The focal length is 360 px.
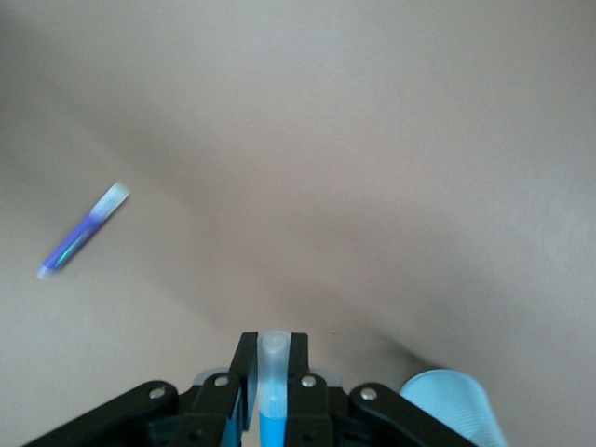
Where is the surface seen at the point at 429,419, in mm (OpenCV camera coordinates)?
(36, 54, 99)

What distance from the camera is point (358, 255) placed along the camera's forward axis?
31.5 centimetres

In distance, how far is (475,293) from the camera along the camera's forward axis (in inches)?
12.06

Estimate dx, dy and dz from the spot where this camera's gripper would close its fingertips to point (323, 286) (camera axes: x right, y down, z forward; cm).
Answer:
(3.2, -0.4, 16.4)

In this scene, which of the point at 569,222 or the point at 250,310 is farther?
the point at 250,310

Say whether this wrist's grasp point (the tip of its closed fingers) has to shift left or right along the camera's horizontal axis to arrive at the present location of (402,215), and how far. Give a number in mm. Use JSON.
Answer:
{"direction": "right", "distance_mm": 96}

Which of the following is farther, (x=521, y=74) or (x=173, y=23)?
(x=173, y=23)

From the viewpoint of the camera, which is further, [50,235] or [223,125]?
[50,235]

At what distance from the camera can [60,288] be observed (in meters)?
0.378

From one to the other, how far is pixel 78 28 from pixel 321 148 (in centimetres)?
23.2

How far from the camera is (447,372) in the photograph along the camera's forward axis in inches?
12.80

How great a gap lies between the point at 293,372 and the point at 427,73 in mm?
240

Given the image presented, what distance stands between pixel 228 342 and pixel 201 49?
269 millimetres

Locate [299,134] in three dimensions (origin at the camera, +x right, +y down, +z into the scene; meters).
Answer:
(-0.001, -0.074, 0.297)

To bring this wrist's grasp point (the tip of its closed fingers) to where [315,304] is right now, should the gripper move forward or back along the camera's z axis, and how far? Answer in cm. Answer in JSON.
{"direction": "forward", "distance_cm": 17.0}

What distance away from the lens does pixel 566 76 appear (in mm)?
255

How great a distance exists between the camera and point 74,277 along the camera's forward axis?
0.371 meters

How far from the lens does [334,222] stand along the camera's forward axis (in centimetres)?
31.1

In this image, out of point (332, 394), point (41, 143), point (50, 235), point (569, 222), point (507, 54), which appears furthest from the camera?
point (50, 235)

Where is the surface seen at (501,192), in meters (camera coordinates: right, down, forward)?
(0.159, -0.026, 0.282)

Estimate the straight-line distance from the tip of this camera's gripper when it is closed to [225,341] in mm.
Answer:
213

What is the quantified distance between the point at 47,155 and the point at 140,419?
332 millimetres

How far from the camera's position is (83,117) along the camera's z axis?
1.064 feet

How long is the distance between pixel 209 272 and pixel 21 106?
23.2cm

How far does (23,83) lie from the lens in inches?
12.80

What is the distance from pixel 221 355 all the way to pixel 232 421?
0.280m

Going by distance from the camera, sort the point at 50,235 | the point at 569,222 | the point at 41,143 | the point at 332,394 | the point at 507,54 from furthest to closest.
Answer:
the point at 50,235 > the point at 41,143 > the point at 569,222 > the point at 507,54 > the point at 332,394
